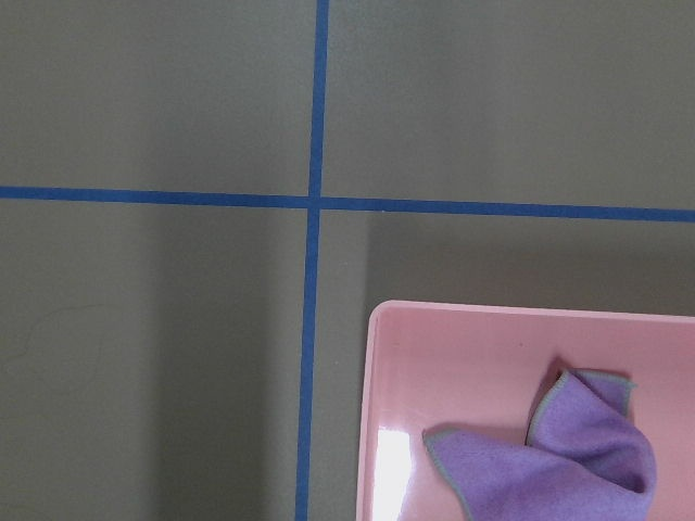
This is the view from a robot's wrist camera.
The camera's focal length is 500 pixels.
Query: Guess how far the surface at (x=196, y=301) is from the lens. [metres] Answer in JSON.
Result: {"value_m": 0.409}
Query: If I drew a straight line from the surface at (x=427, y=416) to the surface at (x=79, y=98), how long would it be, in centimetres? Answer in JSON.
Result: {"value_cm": 38.8}
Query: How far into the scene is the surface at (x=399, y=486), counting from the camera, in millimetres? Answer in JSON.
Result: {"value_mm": 405}
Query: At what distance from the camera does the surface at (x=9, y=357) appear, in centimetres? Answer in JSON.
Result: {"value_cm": 40.9}
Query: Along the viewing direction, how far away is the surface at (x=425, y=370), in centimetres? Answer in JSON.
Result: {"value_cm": 40.7}
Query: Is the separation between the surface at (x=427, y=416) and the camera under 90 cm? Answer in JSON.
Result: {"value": true}
